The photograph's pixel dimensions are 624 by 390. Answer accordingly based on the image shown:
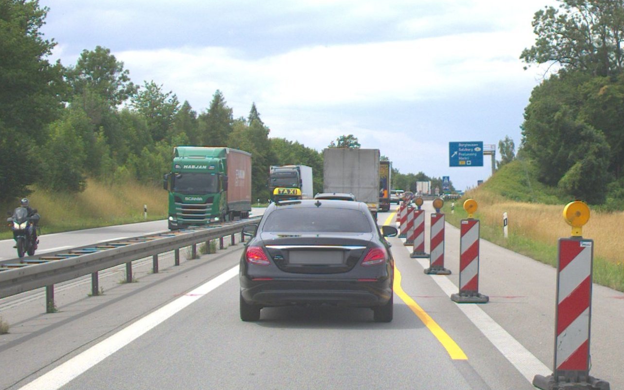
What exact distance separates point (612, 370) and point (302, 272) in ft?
15.0

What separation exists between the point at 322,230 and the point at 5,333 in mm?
4077

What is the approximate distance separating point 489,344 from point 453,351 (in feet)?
3.16

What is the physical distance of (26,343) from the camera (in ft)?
58.3

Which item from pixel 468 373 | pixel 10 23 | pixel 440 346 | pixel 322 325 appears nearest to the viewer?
pixel 468 373

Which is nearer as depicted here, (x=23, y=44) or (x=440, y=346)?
(x=440, y=346)

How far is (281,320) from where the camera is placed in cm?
2023

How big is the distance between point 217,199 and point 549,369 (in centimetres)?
6357

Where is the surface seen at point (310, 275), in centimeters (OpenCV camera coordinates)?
(-2, 88, 1823)

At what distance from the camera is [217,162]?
256 ft

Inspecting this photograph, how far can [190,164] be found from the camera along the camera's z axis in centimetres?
7834

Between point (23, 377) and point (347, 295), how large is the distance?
200 inches

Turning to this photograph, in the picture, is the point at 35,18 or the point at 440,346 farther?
the point at 35,18

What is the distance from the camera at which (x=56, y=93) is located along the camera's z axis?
79.2m

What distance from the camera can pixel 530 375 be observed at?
44.2 ft

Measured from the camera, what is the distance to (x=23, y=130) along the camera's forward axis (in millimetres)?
79627

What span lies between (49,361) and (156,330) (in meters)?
3.20

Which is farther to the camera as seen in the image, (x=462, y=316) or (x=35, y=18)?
(x=35, y=18)

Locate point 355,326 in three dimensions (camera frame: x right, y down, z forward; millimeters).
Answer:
(511, 1517, 19362)

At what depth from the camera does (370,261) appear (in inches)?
717

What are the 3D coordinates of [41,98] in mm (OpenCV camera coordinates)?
(-12892, -4559, 80070)

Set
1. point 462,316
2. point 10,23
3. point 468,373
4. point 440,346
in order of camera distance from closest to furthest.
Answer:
point 468,373 < point 440,346 < point 462,316 < point 10,23

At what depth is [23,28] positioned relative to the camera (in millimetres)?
78469
